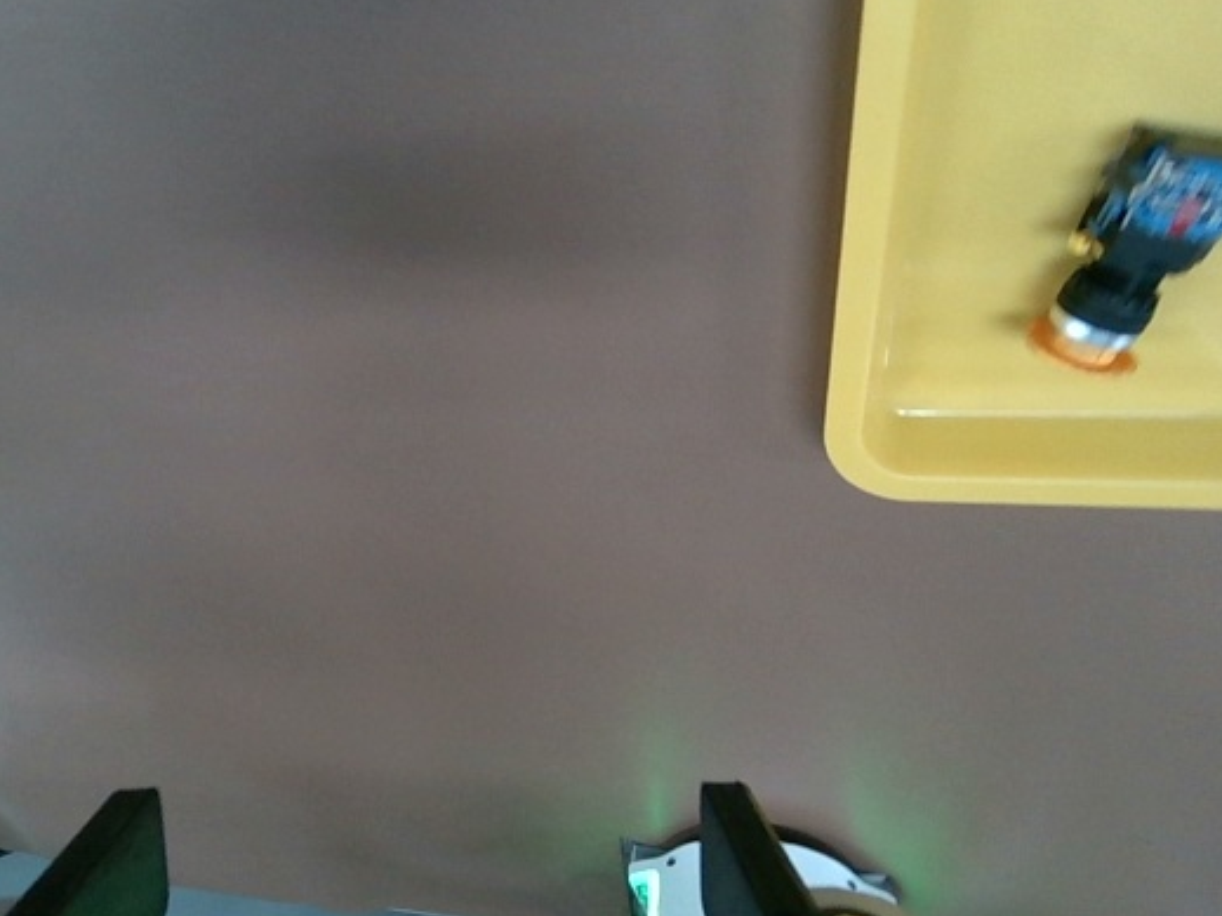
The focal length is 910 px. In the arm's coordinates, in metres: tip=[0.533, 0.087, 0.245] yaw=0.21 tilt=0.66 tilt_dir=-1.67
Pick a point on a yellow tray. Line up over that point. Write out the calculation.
Yellow tray: pixel (961, 187)
Where the gripper would land: (606, 192)
Gap right in the picture ≈ 0.124 m
Gap up in the picture ≈ 0.012 m
Picture right, in the arm's axes = (cos(yaw), sin(yaw)) = (cos(0.21), sin(0.21)) = (0.978, 0.208)
Picture up, in the arm's axes = (-sin(yaw), cos(yaw)) = (-0.208, 0.978)
Move = gap right * picture right + gap up * picture up = 0.124 * (0.978, 0.208) + 0.012 * (-0.208, 0.978) = (0.119, 0.038) m
New position = tip + move = (0.533, 0.087) + (0.119, 0.038) = (0.652, 0.125) m
Distance to move = sqrt(0.119^2 + 0.038^2) = 0.125 m
Lined up to begin with (within 0.02 m)? 0.125 >= 0.02, so no
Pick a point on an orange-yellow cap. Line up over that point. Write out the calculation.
Orange-yellow cap: pixel (1086, 344)
Where the gripper would land: (606, 192)
Gap right in the picture ≈ 0.174 m
Gap up in the picture ≈ -0.028 m
Picture right, in the arm's axes = (cos(yaw), sin(yaw)) = (cos(0.21), sin(0.21)) = (0.978, 0.208)
Picture up, in the arm's axes = (-sin(yaw), cos(yaw)) = (-0.208, 0.978)
Move = gap right * picture right + gap up * picture up = 0.174 * (0.978, 0.208) + (-0.028) * (-0.208, 0.978) = (0.176, 0.009) m
New position = tip + move = (0.533, 0.087) + (0.176, 0.009) = (0.709, 0.096) m
Distance to move = sqrt(0.176^2 + 0.009^2) = 0.176 m
Lined up to begin with (within 0.02 m)? 0.176 >= 0.02, so no
